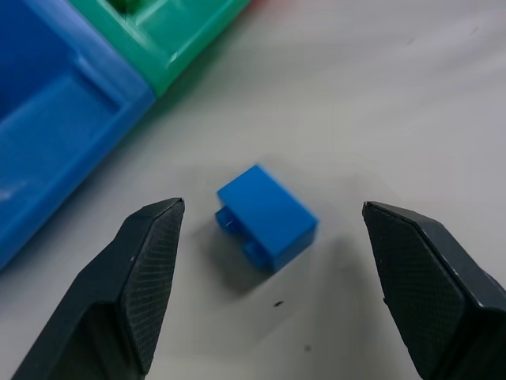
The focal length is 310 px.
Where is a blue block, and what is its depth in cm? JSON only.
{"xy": [261, 213], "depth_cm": 10.2}
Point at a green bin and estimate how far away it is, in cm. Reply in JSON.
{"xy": [159, 35], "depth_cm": 12.7}
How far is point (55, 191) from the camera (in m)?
0.097
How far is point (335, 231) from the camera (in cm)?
11.0
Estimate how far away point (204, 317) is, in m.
0.099
